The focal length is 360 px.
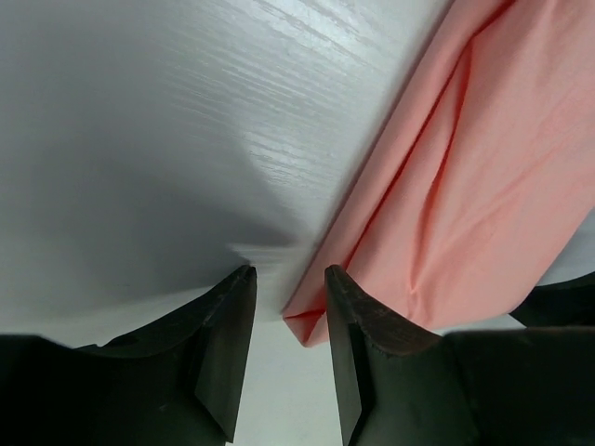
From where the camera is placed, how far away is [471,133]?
13.4 cm

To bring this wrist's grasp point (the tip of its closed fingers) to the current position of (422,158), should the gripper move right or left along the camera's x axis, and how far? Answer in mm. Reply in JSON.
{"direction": "right", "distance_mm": 53}

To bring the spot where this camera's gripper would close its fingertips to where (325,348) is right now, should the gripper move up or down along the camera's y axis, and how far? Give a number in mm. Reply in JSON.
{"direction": "down", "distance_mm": 59}

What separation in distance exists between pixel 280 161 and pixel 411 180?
55mm

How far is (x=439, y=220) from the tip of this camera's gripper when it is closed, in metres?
0.073

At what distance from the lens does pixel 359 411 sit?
66 mm

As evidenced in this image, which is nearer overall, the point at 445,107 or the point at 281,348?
the point at 445,107

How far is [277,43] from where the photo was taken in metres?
0.098

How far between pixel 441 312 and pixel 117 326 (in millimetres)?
171

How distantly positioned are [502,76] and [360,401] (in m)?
0.120

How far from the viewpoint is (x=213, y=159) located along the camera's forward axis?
111 mm

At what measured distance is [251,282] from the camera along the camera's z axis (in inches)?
5.57

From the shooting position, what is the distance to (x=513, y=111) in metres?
0.136

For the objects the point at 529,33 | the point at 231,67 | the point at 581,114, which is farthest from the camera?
the point at 581,114

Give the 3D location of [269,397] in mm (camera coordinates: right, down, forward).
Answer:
(-20, 107, 230)

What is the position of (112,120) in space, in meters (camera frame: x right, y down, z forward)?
(-0.047, -0.027, 0.091)

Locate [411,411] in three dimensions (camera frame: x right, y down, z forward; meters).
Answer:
(0.014, 0.024, 0.047)

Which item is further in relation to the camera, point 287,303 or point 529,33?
point 287,303

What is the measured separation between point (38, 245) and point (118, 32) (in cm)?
6.2

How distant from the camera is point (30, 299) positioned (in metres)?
0.110

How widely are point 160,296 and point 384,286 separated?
0.335 feet

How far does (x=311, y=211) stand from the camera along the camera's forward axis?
0.477ft

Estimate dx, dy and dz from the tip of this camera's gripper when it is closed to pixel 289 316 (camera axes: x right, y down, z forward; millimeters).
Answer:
(1, 27, 29)

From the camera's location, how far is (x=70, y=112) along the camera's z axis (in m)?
0.085

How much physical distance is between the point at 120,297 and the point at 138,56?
0.264 ft

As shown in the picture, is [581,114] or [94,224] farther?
[581,114]

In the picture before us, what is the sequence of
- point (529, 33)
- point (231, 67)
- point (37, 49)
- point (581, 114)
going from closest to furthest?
point (37, 49)
point (231, 67)
point (529, 33)
point (581, 114)
